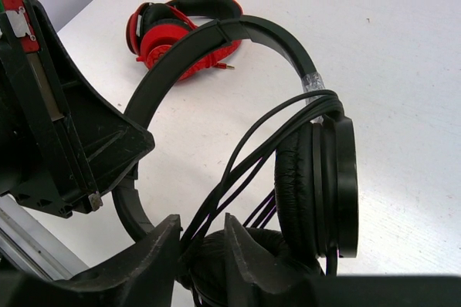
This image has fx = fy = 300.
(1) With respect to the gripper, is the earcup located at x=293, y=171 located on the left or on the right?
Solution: Right
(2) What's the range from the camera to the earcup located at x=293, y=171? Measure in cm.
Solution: About 13.7 cm
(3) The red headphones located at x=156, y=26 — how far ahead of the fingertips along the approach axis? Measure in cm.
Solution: About 34.9 cm
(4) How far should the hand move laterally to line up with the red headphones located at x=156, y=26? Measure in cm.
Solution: Left 7.5 cm
